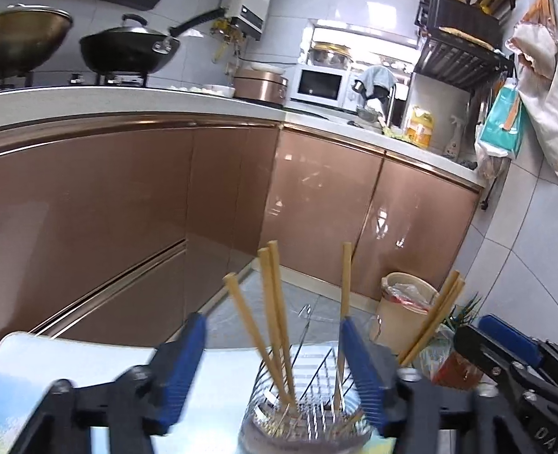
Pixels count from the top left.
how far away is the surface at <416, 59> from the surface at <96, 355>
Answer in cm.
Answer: About 165 cm.
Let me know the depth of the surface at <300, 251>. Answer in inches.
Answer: About 52 in.
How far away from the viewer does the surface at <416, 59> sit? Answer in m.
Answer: I'd estimate 1.14 m.
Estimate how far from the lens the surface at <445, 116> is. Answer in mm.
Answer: Estimated at 1309 mm.
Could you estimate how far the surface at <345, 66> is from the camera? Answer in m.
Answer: Looks like 1.49 m.
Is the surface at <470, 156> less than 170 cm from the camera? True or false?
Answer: true
